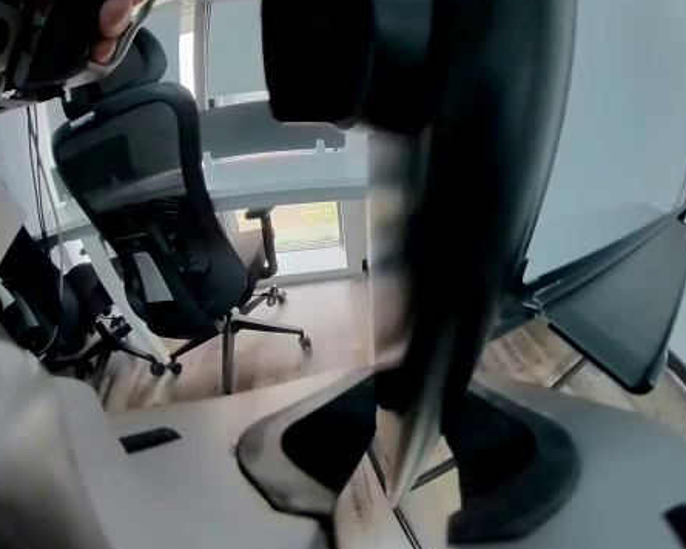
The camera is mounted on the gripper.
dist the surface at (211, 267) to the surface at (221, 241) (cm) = 8.9
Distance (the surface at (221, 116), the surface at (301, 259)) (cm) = 93.1
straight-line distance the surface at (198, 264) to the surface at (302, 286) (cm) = 78.1
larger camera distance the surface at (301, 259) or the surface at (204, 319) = surface at (301, 259)
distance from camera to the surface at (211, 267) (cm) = 69.5
